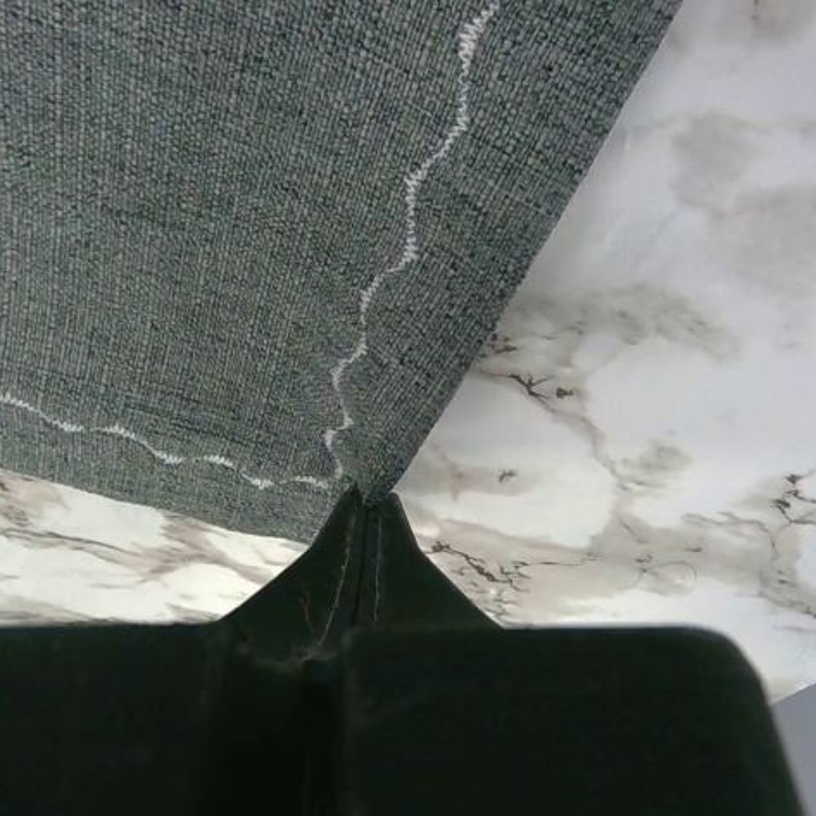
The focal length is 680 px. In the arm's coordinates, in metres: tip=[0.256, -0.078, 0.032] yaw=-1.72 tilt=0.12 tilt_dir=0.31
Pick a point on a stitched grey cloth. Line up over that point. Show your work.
Stitched grey cloth: pixel (185, 257)
Where the gripper would land: (376, 461)
Gap right in the image ≈ -0.035 m
Gap up in the image ≈ 0.051 m
Image right, in the arm's axes = (cos(yaw), sin(yaw)) = (cos(-1.72), sin(-1.72)) = (-0.149, -0.989)
Image up, in the arm's axes = (-sin(yaw), cos(yaw)) = (0.989, -0.149)
Move = gap right · image right + gap up · image up = -0.035 · (-0.149, -0.989) + 0.051 · (0.989, -0.149) = (0.056, 0.027) m
Target = tip + move = (0.256, -0.078) + (0.056, 0.027) = (0.312, -0.051) m
Distance to move = √(0.056² + 0.027²) = 0.062 m
Lined up to begin with (within 0.02 m)? 0.062 ≥ 0.02, so no
